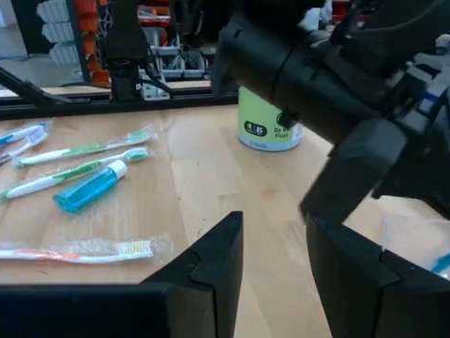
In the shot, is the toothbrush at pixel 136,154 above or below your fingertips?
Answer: Above
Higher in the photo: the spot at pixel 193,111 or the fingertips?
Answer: The spot at pixel 193,111
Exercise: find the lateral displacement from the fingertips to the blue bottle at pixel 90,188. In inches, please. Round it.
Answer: 8 inches to the left
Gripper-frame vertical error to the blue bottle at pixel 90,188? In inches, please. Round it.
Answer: 4 inches down
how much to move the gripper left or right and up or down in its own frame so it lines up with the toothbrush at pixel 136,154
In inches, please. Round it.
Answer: 7 inches to the left and 3 inches down
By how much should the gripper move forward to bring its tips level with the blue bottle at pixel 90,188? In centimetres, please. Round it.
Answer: Approx. 23 centimetres
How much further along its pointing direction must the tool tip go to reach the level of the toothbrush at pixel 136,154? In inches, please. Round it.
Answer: Approx. 13 inches
